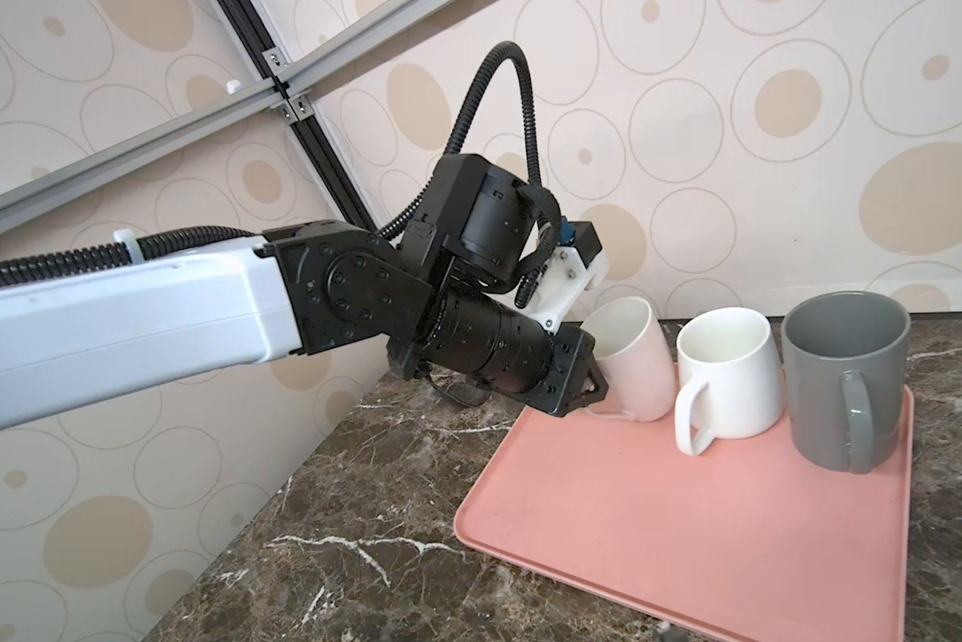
In a Ken Burns effect going from the grey ceramic mug at pixel (843, 379) to the pinkish-white ceramic mug at pixel (631, 361), does the view drift left or right?
left
If the picture were mirrored horizontally, on which side of the pinkish-white ceramic mug at pixel (631, 361) would the grey ceramic mug at pixel (843, 379) show up, right or left?
left
